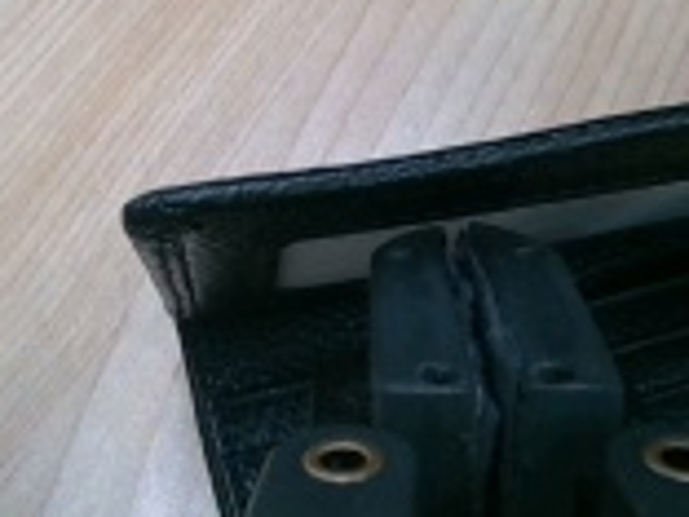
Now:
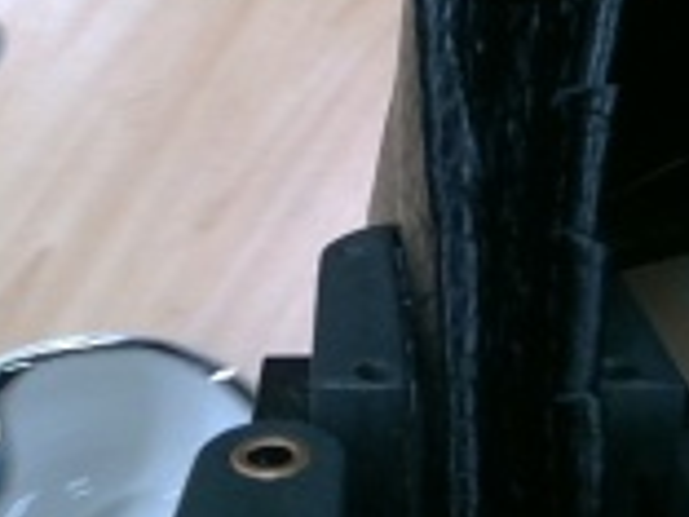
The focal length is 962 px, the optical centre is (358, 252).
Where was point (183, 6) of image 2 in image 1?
out of view
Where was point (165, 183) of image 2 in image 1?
out of view
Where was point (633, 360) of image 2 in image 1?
on the gripper
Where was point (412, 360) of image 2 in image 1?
on the gripper
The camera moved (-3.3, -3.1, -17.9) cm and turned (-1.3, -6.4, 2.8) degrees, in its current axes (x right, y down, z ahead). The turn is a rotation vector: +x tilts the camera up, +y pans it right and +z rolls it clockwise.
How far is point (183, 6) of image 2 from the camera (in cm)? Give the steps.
Match in image 1: out of view, so can't triangulate
Depth ≈ 44.1 cm
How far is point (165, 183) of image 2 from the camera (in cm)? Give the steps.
Match in image 1: out of view, so can't triangulate
Depth ≈ 40.1 cm
